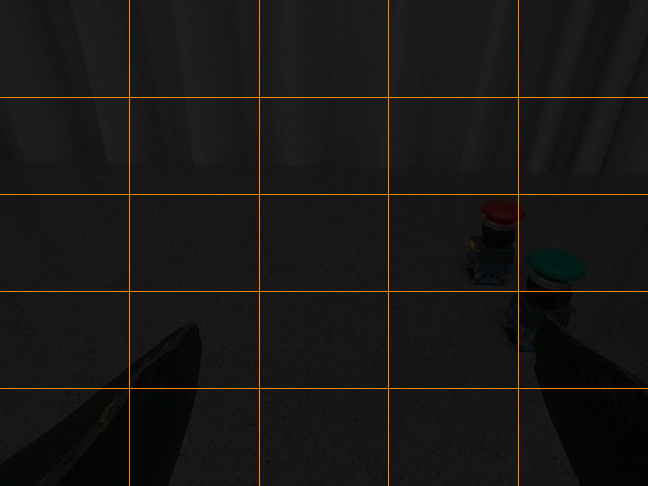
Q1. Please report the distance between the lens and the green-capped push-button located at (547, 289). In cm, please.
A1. 28.3

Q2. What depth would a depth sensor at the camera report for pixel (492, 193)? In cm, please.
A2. 60.1

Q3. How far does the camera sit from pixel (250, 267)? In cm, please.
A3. 41.2

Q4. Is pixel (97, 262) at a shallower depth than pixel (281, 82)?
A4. Yes.

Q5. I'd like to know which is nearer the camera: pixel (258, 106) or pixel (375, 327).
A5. pixel (375, 327)

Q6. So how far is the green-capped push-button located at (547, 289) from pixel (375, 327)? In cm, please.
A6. 13.1

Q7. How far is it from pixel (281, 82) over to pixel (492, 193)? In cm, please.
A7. 36.4

